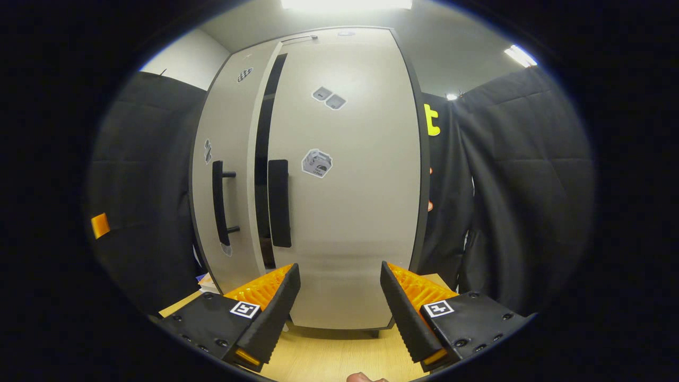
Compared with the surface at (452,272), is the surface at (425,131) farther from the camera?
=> No.
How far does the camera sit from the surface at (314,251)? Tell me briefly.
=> Maybe 27 centimetres.
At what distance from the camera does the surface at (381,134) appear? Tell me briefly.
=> Approximately 25 centimetres.
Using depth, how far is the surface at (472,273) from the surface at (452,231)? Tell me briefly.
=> Best guess: 33 centimetres.
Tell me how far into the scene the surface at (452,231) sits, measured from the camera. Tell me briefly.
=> About 84 centimetres from the camera.
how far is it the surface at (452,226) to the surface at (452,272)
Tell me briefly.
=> approx 33 centimetres
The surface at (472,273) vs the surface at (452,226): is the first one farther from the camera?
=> No.
